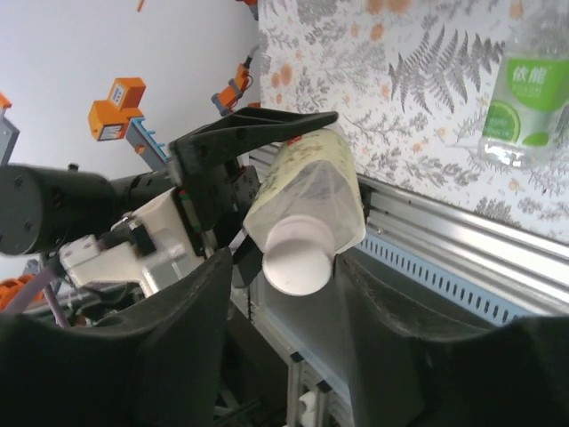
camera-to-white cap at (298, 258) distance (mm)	146
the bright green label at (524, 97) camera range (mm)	308
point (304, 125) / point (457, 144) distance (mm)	270
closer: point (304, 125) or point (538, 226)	point (304, 125)
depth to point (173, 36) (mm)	708
